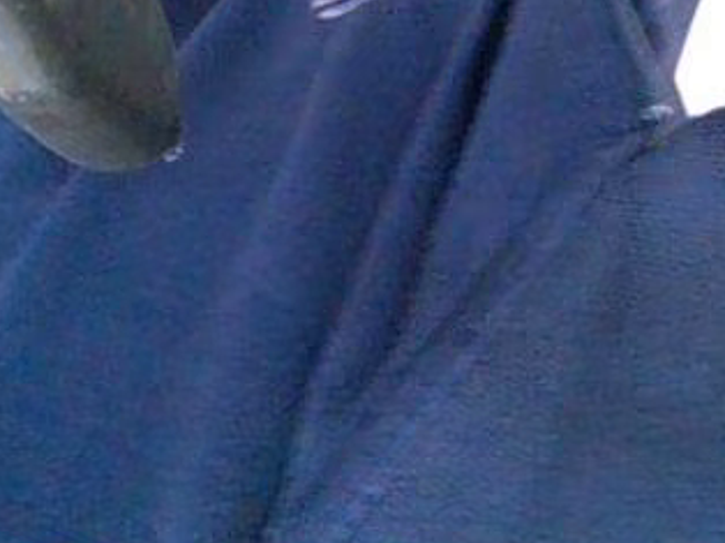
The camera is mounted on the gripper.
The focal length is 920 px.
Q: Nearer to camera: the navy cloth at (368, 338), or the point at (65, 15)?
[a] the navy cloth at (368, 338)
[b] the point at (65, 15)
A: b
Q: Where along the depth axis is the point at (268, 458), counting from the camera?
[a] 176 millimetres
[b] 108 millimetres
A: b
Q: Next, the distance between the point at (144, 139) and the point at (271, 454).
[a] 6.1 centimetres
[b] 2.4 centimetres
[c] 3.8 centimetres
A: c
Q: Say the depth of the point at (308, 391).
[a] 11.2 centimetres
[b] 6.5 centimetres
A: a
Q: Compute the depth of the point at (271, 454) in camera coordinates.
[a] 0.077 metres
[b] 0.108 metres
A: b
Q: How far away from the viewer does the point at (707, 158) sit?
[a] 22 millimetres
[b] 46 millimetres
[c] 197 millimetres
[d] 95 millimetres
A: d
